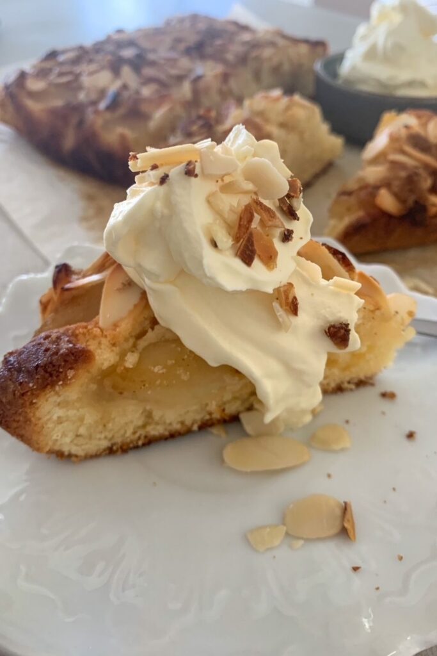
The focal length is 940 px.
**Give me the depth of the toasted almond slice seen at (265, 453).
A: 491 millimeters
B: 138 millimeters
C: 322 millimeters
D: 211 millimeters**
D

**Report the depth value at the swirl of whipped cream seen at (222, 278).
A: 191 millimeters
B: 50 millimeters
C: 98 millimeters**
A

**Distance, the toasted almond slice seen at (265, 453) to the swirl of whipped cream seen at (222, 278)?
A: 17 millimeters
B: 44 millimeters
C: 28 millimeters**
B

